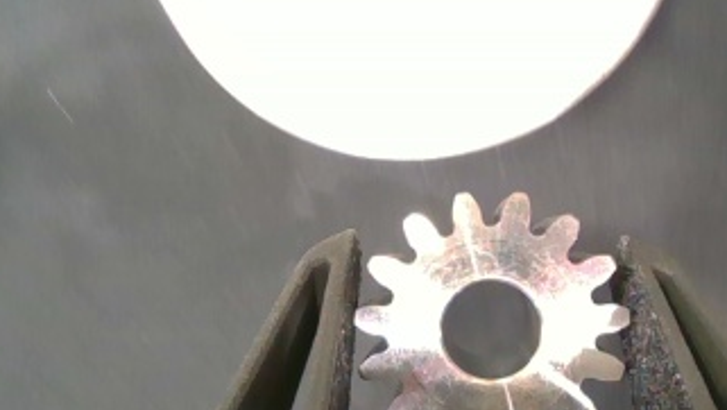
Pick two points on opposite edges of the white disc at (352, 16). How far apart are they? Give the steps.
True size ≈ 12.0 cm
Opposite edges: (170, 16), (651, 16)
Size in the image = 651 - 170 = 481 px
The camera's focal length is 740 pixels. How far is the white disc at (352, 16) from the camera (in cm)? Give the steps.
Depth = focal length · true size / size in the image = 740 · 12.0 / 481 = 18.5 cm
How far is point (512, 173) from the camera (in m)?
0.19
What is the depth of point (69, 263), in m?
0.19
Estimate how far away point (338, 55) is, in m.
0.18
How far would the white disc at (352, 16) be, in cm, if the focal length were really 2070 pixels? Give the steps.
Depth = focal length · true size / size in the image = 2070 · 12.0 / 481 = 51.6 cm
